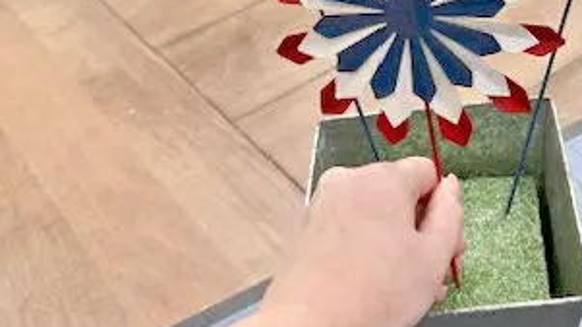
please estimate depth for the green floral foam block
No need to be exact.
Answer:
0.64 meters
